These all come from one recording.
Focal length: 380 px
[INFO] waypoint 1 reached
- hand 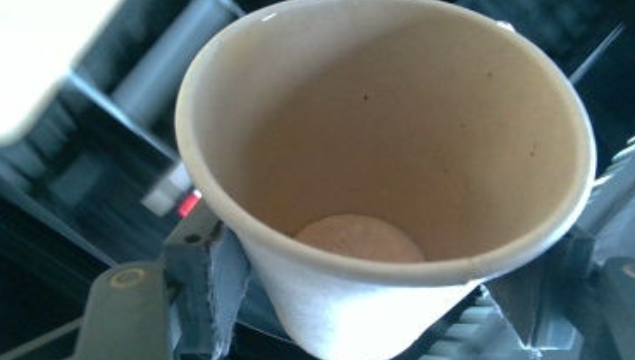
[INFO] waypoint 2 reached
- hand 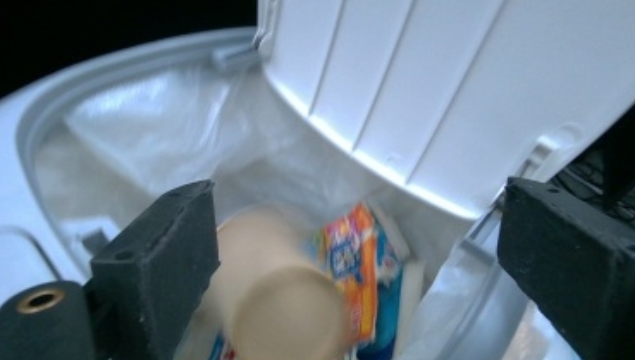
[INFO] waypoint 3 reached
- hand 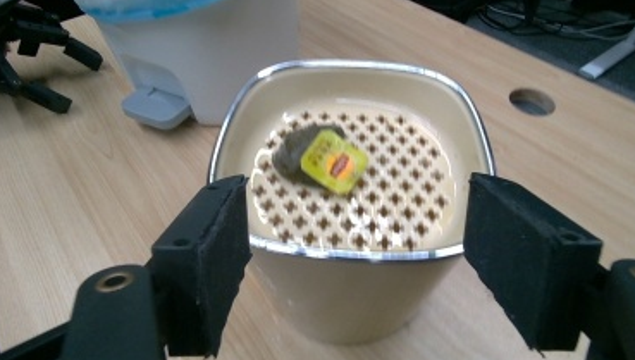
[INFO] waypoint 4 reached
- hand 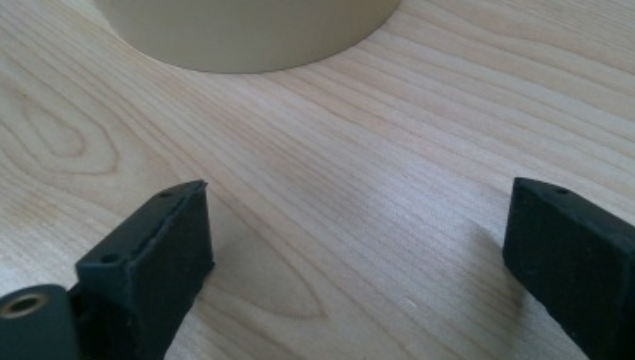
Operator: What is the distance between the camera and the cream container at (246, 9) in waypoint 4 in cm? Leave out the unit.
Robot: 11
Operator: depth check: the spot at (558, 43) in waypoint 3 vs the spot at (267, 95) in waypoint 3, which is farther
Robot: spot at (558, 43) in waypoint 3
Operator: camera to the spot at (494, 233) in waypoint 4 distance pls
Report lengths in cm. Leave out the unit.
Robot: 10
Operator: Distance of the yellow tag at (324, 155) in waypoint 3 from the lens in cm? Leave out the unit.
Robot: 21
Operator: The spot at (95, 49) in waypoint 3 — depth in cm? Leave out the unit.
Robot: 50
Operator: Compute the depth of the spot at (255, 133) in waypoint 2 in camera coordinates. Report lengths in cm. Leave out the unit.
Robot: 23
